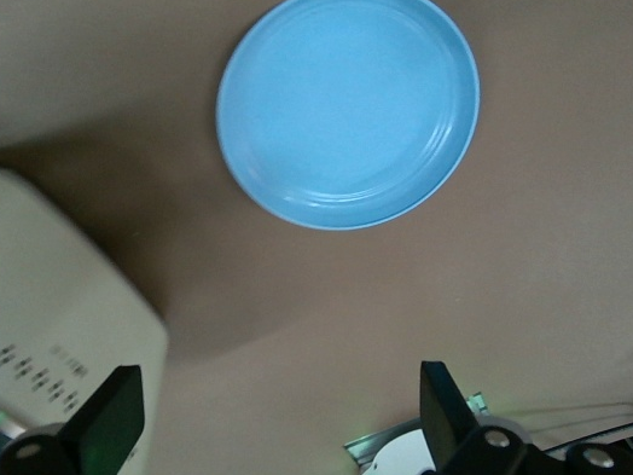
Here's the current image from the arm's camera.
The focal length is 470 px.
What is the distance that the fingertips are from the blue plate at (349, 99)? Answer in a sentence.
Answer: It's 244 mm.
